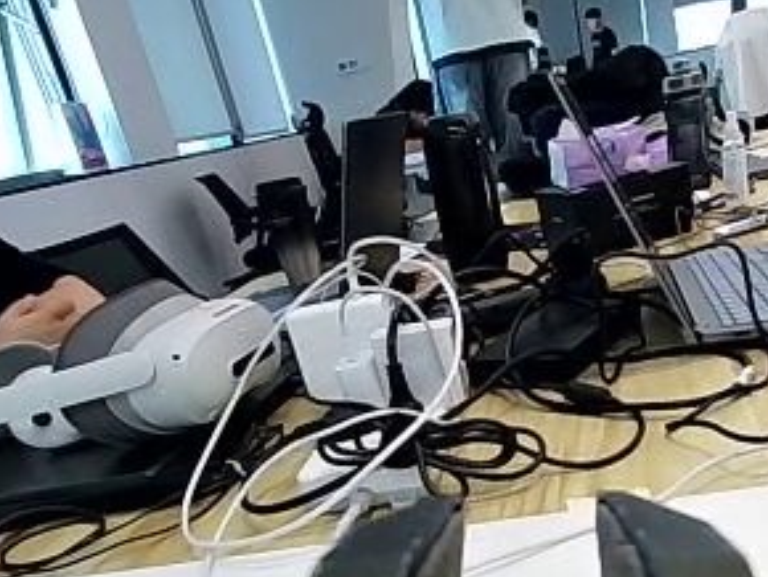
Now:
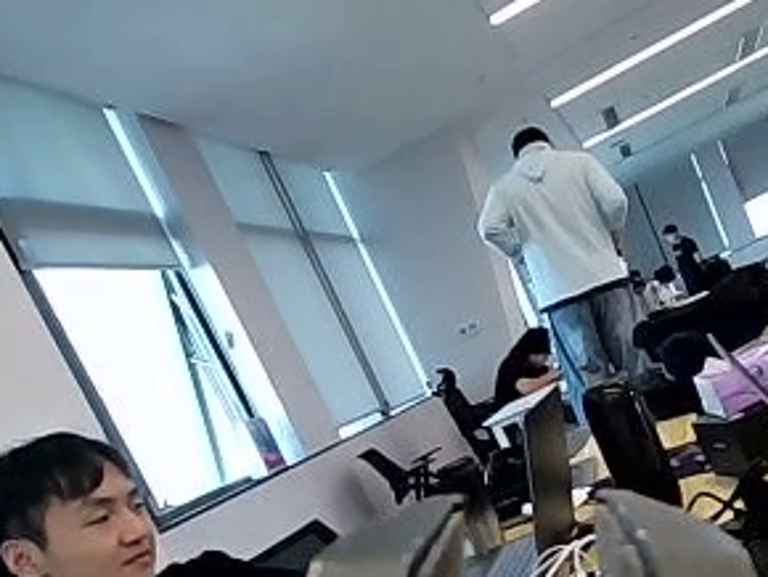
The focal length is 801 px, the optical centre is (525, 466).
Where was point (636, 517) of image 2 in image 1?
on the gripper
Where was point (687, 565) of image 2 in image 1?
on the gripper
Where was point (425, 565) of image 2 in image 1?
on the gripper
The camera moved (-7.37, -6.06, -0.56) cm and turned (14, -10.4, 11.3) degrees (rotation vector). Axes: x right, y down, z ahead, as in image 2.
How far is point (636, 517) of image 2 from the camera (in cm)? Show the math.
Match in image 1: it moves with the camera, so can't triangulate
Depth by eye: about 8.9 cm
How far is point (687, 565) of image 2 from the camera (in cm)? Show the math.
Match in image 1: it moves with the camera, so can't triangulate
Depth by eye: about 7.9 cm
